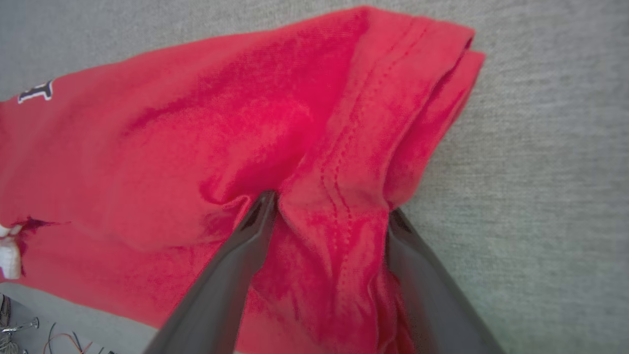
[INFO] camera depth of point x=304, y=141: 10 centimetres
[INFO] camera depth of point x=187, y=103: 12 centimetres
[INFO] camera depth of point x=296, y=126: 10 centimetres
[INFO] camera depth of point x=429, y=310: 6 centimetres
[INFO] camera depth of point x=271, y=191: 11 centimetres
